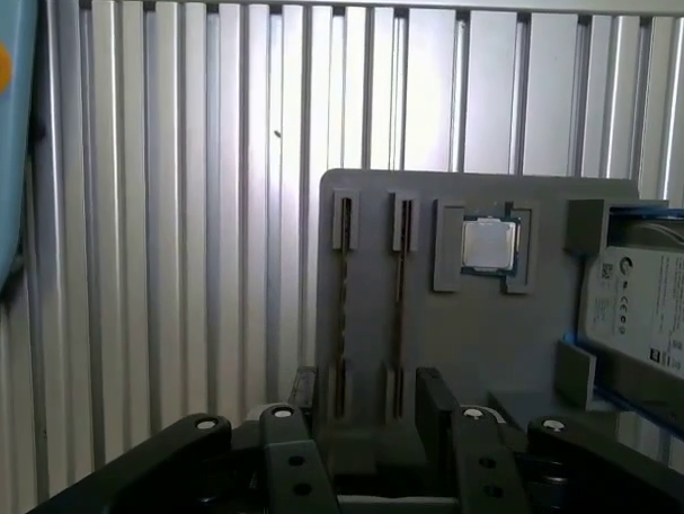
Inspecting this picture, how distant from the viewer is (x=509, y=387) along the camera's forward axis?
11.68 inches

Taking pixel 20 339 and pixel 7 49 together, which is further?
pixel 20 339

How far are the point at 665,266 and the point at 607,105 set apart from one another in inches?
4.93

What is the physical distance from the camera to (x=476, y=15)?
0.919ft

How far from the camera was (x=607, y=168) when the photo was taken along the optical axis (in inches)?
11.49

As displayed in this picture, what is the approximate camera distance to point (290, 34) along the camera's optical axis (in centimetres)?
27.8

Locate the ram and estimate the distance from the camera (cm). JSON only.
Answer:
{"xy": [400, 303], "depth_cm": 28.6}

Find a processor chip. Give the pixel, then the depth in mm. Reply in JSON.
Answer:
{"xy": [490, 244], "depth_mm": 279}

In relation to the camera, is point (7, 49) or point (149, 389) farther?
point (149, 389)

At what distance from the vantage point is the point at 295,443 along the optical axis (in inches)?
3.77

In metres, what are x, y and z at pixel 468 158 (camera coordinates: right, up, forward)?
(0.081, 0.064, 0.289)

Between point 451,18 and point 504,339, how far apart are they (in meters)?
0.21

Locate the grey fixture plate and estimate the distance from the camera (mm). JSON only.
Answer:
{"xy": [481, 344], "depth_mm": 294}

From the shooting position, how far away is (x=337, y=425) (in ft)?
0.97

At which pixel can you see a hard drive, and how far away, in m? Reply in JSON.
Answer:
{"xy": [640, 310], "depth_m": 0.235}

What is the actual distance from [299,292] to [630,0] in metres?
0.28

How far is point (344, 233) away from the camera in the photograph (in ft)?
0.89

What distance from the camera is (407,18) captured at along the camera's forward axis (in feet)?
0.92

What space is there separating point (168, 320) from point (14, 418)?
129mm

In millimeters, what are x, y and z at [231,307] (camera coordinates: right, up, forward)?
(-73, -33, 294)
